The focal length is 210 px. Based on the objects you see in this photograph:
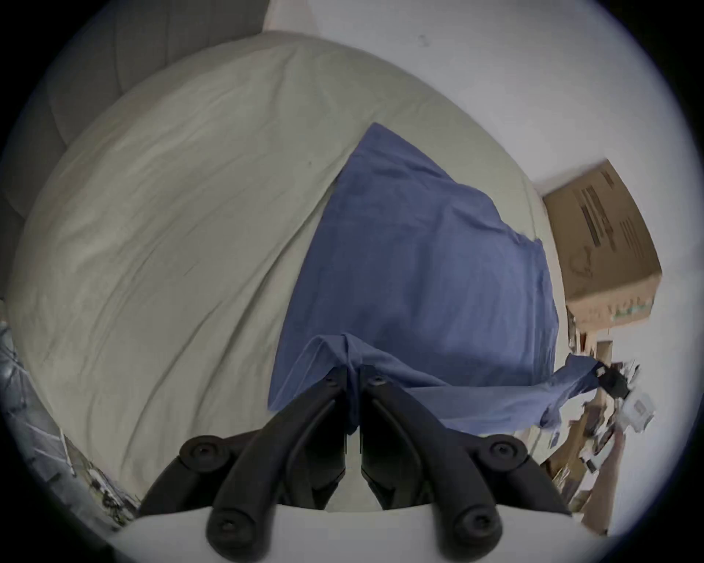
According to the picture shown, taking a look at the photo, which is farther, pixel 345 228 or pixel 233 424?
pixel 345 228

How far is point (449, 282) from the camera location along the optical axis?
0.795ft

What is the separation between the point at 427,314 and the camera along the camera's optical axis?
0.22m

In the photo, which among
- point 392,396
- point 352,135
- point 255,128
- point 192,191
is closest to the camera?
point 392,396

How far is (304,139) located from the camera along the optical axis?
0.22 metres

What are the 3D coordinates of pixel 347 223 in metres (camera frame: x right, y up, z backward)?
(-0.005, 0.061, -0.210)

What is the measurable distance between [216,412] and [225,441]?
11.5 cm

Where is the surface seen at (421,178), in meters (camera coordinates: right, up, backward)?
(0.104, 0.157, -0.278)

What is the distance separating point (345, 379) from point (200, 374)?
12.8cm

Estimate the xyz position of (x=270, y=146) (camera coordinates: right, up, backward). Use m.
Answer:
(-0.097, 0.161, -0.200)

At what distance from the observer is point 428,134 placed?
0.34 meters

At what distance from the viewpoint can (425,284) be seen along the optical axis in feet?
0.74

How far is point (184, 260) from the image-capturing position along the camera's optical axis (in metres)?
0.14

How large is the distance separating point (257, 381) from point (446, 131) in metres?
0.60

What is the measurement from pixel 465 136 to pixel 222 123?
586 mm

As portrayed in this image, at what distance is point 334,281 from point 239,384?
0.12 m

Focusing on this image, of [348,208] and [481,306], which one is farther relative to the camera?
[481,306]

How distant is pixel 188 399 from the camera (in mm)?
117

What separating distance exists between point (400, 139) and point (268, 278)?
294 mm

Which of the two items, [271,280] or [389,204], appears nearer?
[271,280]

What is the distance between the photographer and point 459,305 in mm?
240

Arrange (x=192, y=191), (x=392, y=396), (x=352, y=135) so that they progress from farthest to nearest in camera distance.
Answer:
(x=352, y=135) > (x=192, y=191) > (x=392, y=396)

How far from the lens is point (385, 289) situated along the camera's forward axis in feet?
0.68
